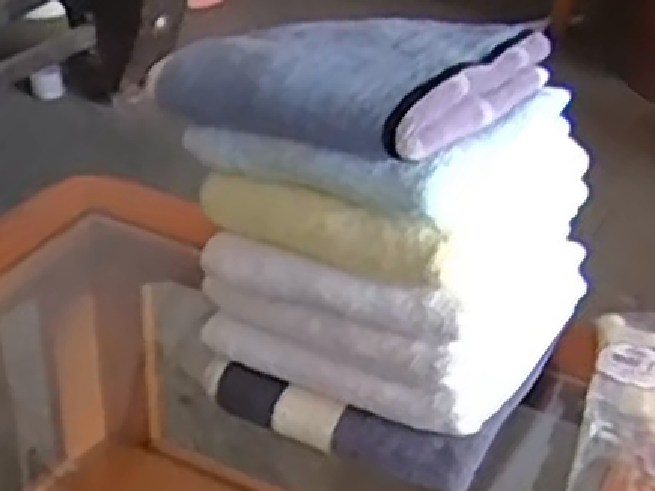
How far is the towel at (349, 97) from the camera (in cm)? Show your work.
Opposite edges: (156, 74), (540, 90)
Actual size: about 22.0 cm
Apparent size = sqrt((540 - 156)^2 + (90 - 74)^2) = 384 px
Focal length: about 1140 px
Depth = focal length * actual size / apparent size = 1140 * 22.0 / 384 = 65.3 cm
